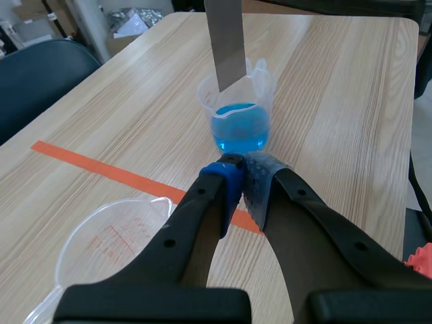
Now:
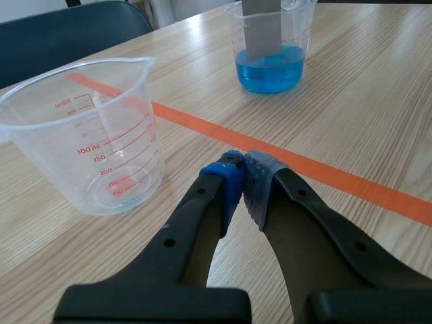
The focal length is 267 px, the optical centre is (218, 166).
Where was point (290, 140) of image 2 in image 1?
hidden
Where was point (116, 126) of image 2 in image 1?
hidden
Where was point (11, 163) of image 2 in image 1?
[35, 279]
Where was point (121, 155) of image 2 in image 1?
hidden
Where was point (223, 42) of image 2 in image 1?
[182, 81]
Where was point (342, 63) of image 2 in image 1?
[297, 104]
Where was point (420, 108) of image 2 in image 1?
[365, 158]
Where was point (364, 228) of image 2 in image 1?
hidden
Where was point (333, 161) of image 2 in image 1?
hidden
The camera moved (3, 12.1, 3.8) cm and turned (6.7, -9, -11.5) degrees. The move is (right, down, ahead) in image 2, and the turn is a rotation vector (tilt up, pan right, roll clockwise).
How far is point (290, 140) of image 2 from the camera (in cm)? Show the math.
Match in image 1: hidden, so can't triangulate
Estimated depth ≈ 23.5 cm
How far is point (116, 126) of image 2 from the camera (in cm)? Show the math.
Match in image 1: hidden, so can't triangulate
Estimated depth ≈ 14.7 cm
